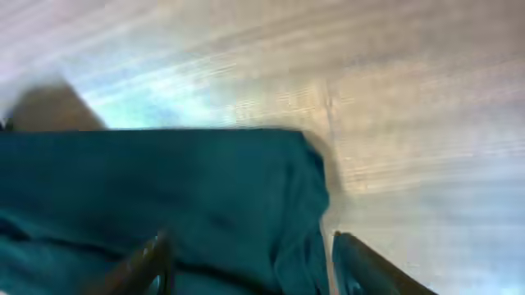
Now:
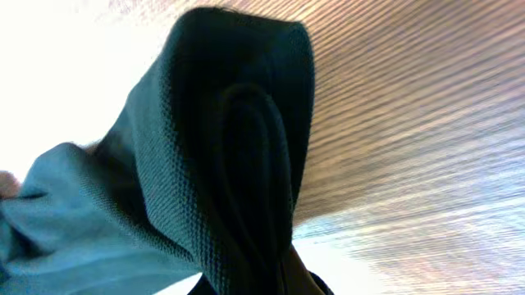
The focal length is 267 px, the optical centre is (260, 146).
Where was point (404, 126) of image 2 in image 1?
out of view
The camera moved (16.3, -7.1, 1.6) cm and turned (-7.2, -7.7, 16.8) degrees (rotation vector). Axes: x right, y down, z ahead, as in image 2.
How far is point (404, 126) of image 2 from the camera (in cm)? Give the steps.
Same point in image 1: out of view, so can't triangulate
Depth by eye ≈ 11.9 cm
